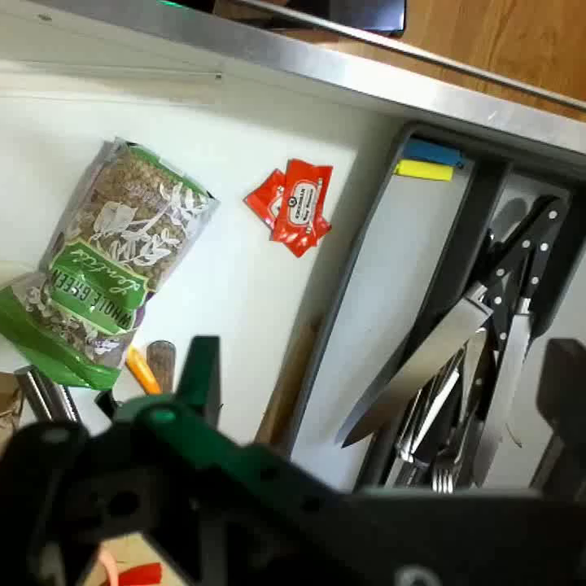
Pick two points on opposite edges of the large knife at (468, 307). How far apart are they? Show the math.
Actual size ≈ 32.7 cm
Edge pixels: (344, 445), (564, 202)
Size in the image = √((564 − 344)² + (445 − 202)²) = 328 px
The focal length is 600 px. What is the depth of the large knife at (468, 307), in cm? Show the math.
Depth = focal length × actual size / size in the image = 600 × 32.7 / 328 = 59.8 cm
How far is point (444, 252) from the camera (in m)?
0.583
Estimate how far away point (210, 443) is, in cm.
10.4
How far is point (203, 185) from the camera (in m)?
0.537
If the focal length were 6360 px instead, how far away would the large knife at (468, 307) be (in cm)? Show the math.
Depth = focal length × actual size / size in the image = 6360 × 32.7 / 328 = 634.1 cm
